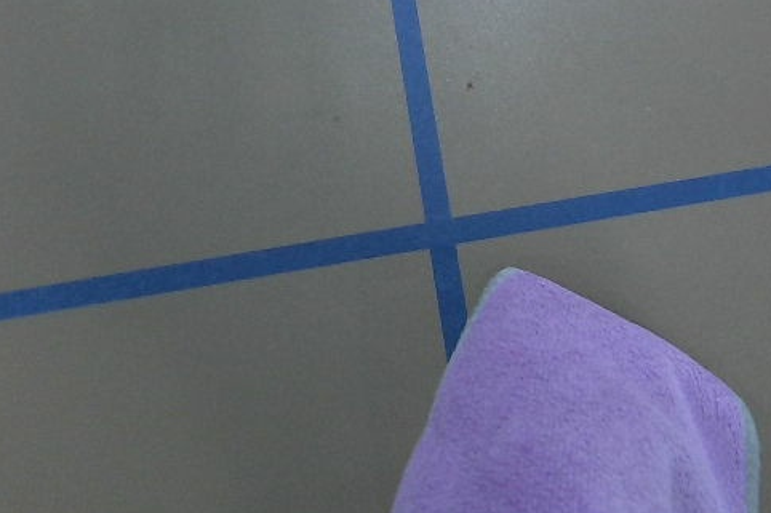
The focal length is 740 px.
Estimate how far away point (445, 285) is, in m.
0.276
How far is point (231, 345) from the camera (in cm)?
27.1
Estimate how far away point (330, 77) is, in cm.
29.5
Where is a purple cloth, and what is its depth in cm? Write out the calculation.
Pixel: (576, 435)
Edges: (431, 412), (747, 412)
Span in pixels = 747 - 431 = 316 px
Real span ≈ 10.9 cm
Distance = focal length · real span / span in pixels = 740 · 10.9 / 316 = 25.5 cm
